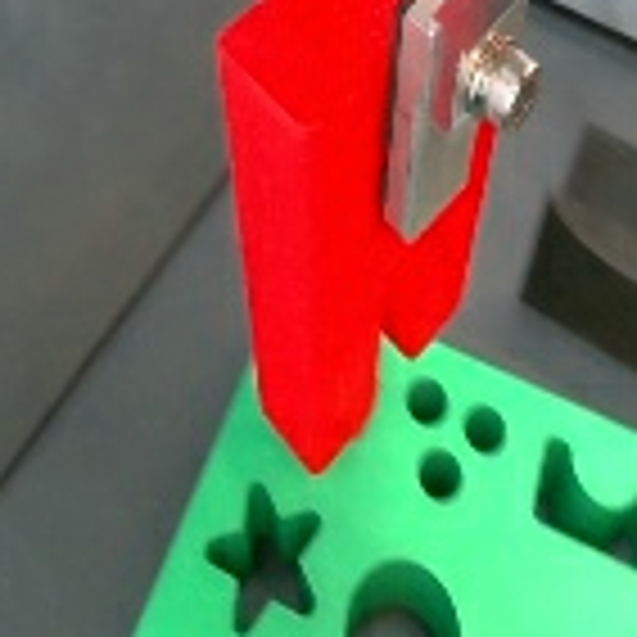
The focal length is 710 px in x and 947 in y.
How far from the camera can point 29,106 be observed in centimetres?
41.6

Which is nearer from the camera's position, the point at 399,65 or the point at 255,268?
the point at 399,65

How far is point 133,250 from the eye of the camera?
1.503 feet

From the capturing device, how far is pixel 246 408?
0.372 m

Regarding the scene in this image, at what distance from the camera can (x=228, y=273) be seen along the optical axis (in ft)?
1.553

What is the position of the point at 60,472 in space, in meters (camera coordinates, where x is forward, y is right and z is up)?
(0.412, -0.149, -0.067)

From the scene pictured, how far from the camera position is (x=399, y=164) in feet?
0.440

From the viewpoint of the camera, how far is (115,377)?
0.439m

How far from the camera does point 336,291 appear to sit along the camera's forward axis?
155mm

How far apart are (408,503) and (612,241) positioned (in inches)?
8.91

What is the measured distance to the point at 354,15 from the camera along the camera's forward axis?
0.425ft

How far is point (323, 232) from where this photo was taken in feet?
0.454

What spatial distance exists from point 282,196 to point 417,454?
243mm

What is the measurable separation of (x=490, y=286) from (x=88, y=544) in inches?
10.81

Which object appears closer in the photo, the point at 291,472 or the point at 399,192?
the point at 399,192

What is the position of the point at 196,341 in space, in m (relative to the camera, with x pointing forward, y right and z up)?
(0.450, -0.077, -0.011)

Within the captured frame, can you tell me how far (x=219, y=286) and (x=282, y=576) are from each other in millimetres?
155

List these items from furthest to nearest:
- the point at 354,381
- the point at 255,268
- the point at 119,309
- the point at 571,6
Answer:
the point at 571,6 > the point at 119,309 > the point at 354,381 > the point at 255,268

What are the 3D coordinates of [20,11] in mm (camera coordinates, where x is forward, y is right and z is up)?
(413, -177, 137)

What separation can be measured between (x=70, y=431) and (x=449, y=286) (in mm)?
290

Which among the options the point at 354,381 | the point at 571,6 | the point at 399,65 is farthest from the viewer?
the point at 571,6

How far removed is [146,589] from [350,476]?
0.121 m

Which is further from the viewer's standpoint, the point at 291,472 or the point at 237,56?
the point at 291,472
